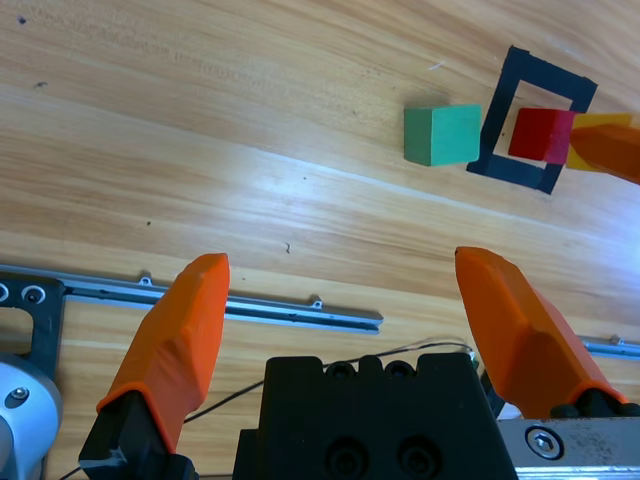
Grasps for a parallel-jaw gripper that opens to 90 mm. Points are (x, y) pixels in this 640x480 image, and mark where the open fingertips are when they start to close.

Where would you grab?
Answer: [[433, 179], [435, 82]]

